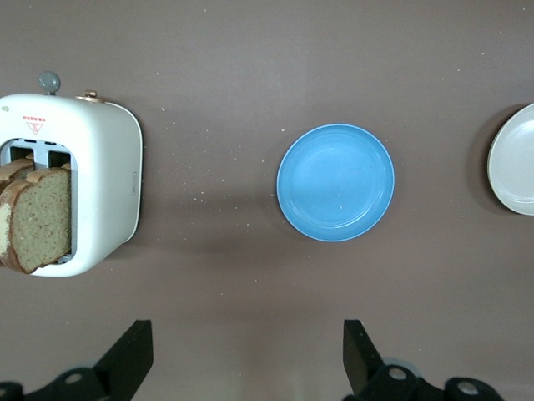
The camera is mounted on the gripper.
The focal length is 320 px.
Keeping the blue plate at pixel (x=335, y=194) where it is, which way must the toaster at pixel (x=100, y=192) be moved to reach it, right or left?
right

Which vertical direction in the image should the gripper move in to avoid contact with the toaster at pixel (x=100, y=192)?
down

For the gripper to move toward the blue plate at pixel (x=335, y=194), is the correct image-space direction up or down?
up

